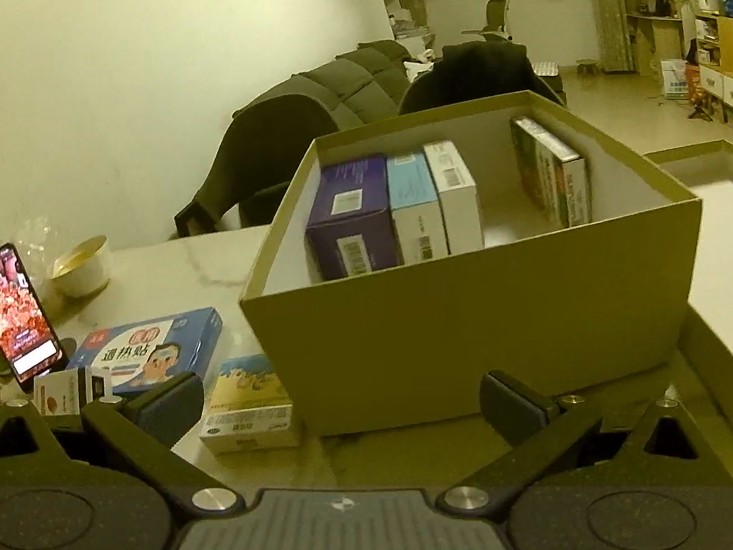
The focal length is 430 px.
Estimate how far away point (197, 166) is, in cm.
121.5
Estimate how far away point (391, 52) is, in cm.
274.7
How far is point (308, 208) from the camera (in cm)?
36.8
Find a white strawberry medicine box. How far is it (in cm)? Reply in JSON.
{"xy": [454, 181], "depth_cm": 33.7}
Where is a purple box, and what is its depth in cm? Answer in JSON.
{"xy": [348, 229], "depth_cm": 33.5}
